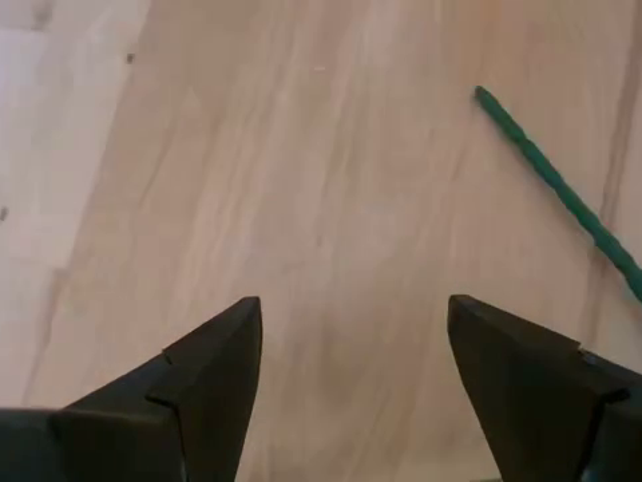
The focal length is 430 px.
Where is the green stem near (590, 229) left-right relative to the gripper fingers, and how far?
Right: 0.080 meters
How far must the end effector move forward until its tips are level with the green stem near (590, 229)?
0.037 meters
